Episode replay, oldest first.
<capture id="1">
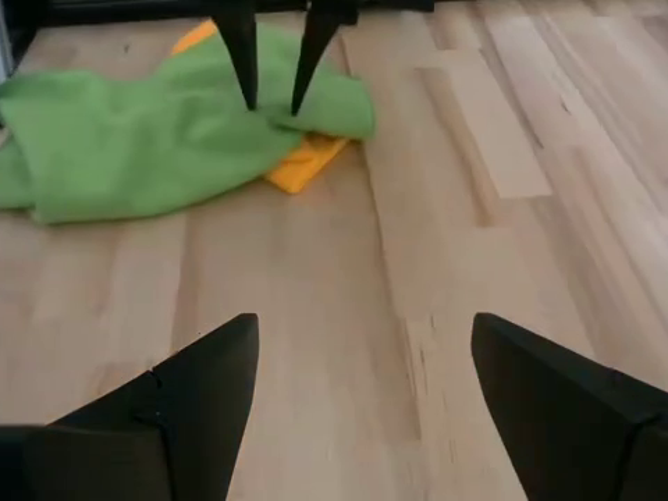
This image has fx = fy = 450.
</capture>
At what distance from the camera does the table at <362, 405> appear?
Close to 24.6 cm.
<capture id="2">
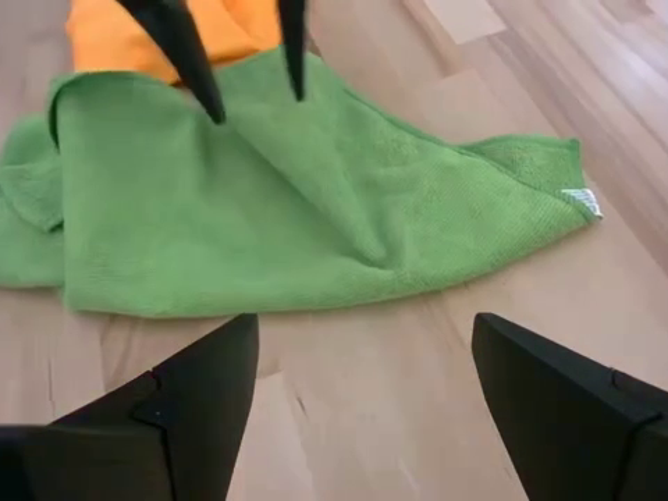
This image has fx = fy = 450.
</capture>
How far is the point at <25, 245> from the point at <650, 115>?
39.8 cm or so.
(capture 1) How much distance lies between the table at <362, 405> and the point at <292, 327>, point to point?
Roughly 6.2 cm.
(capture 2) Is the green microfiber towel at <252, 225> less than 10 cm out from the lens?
nope
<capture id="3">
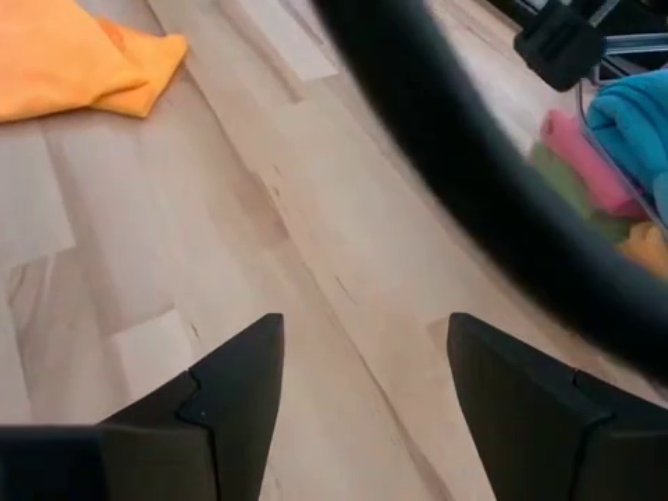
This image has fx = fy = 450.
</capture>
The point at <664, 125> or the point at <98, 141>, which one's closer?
The point at <664, 125> is nearer the lens.
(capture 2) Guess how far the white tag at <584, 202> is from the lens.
Around 25.1 cm.
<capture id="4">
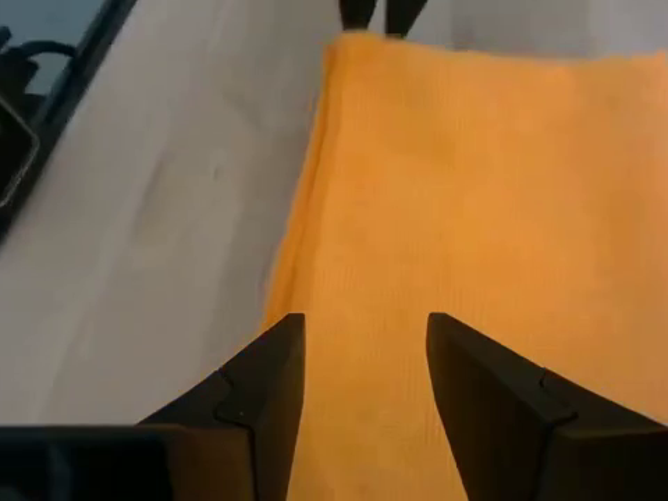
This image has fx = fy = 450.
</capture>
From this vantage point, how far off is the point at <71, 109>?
I'd say 23.5 cm.
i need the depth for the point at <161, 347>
That's 16.7 cm.
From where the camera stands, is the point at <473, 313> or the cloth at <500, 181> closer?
The point at <473, 313> is nearer the lens.
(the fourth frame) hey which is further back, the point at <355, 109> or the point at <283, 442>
The farther one is the point at <355, 109>.
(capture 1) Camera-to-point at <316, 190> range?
Looks like 34.3 cm.
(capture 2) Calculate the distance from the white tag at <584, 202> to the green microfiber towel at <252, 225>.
Close to 19.1 cm.
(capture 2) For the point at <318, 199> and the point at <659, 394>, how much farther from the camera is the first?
It's 19.8 cm deeper.
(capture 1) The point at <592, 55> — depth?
Depth: 44.7 cm.
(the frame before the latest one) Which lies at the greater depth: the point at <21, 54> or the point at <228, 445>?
The point at <21, 54> is further away.
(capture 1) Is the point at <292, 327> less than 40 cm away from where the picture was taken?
yep
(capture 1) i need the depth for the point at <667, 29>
The depth is 47.6 cm.
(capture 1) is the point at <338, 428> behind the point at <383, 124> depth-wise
nope
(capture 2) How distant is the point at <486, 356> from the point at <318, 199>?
Straight line: 17.9 cm.
